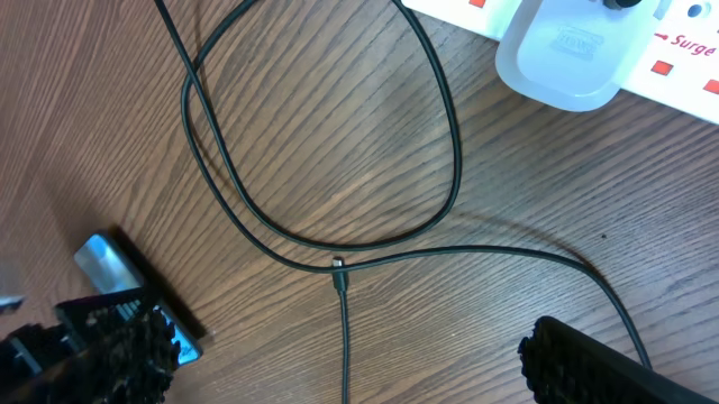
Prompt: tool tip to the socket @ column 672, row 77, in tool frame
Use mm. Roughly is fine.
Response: right by 137 mm; up by 54 mm; forward by 95 mm

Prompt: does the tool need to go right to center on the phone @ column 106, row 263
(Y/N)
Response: N

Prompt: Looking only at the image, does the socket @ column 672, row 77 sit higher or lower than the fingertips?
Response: higher

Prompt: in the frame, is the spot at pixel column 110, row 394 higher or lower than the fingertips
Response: lower

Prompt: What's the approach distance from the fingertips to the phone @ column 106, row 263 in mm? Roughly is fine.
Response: 223 mm

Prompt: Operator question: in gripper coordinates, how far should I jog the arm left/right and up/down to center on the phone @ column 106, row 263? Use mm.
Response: left by 247 mm; down by 132 mm

